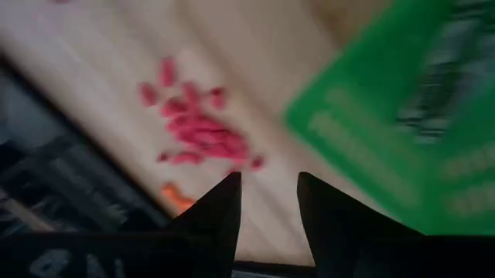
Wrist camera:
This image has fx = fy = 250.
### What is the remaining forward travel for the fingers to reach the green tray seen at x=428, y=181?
~3.8 centimeters

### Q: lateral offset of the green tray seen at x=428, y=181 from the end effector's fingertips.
10.0 centimeters to the right

